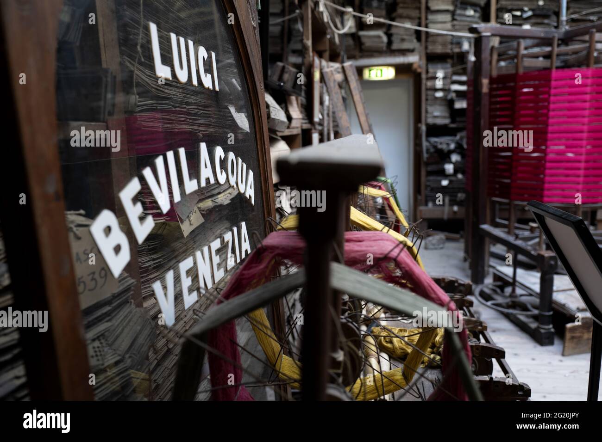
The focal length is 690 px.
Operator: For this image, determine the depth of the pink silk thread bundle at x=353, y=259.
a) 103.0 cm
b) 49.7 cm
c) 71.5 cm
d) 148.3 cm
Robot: d
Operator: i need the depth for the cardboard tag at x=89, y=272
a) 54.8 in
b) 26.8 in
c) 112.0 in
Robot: a
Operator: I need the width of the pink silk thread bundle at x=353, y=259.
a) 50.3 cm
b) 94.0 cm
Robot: a
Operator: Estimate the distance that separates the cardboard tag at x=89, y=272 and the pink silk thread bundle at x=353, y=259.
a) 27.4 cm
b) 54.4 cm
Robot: b
